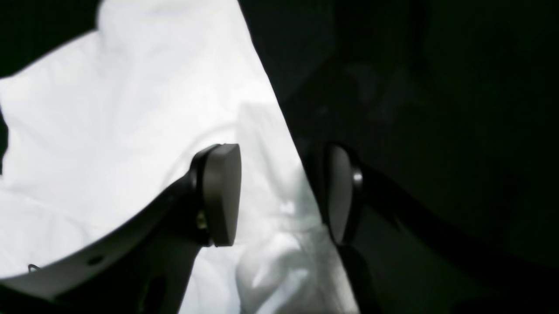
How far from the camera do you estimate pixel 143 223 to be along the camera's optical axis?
0.211 ft

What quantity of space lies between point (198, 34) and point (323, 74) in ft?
0.231

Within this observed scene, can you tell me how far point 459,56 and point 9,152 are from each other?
0.274 metres

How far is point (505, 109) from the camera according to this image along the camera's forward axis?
0.117 metres

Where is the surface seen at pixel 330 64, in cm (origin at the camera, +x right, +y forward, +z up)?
(2.6, 12.4, 4.8)

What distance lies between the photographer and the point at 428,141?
0.123m

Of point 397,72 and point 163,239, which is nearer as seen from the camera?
point 163,239

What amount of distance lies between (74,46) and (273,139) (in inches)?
5.13

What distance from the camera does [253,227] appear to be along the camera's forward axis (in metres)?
0.139

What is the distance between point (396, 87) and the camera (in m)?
0.122

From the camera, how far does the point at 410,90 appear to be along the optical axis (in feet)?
0.397

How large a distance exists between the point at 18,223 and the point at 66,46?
129mm

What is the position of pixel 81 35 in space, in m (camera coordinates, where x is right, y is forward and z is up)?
(-0.115, 0.137, 0.071)

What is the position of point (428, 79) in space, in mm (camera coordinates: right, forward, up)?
(74, 119, 39)

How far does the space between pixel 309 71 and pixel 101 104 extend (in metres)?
0.124

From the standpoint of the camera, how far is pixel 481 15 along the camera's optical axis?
112mm

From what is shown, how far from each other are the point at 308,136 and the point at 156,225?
3.41 inches

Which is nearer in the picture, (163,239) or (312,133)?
(163,239)

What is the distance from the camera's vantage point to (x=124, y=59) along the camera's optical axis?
0.136m

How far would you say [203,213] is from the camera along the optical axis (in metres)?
0.082
